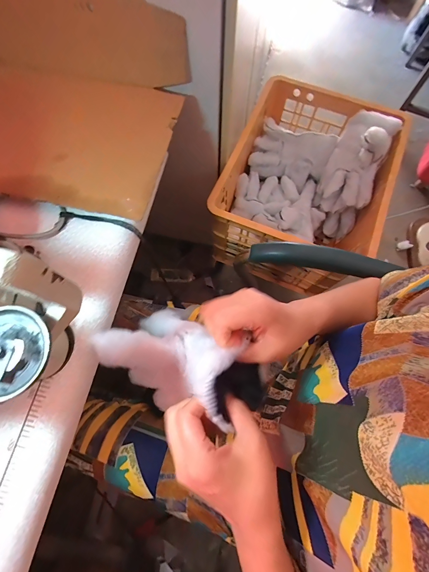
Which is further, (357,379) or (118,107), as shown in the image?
(118,107)

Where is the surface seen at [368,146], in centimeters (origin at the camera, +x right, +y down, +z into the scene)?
(33.1, -29.9, 58.7)

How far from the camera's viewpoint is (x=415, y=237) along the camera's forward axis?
1.146 metres

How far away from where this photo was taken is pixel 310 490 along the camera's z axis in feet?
0.811

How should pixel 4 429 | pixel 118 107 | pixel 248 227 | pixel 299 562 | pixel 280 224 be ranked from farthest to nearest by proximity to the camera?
pixel 280 224 > pixel 248 227 > pixel 118 107 > pixel 4 429 > pixel 299 562

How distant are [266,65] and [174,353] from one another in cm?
189.3

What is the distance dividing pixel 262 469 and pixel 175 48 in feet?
1.783

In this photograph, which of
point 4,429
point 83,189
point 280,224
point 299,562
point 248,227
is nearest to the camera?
point 299,562

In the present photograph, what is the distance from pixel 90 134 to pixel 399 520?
525 millimetres

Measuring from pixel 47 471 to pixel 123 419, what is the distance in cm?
17.3

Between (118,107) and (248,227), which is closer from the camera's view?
(118,107)

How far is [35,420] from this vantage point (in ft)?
0.965

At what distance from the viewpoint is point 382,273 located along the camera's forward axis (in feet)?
1.354

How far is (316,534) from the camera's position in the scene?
23.6 cm

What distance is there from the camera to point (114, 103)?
1.347 ft

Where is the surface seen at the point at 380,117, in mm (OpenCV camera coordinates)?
(401, -406, 658)

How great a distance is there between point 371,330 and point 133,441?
39.1cm

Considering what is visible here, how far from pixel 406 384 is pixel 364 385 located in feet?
0.122

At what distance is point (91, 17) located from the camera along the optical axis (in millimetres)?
391

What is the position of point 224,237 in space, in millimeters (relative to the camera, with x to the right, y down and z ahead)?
(26, -126, 710)

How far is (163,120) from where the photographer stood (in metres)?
0.422

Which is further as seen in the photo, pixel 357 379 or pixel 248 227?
pixel 248 227

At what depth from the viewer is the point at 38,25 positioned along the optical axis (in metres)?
0.406
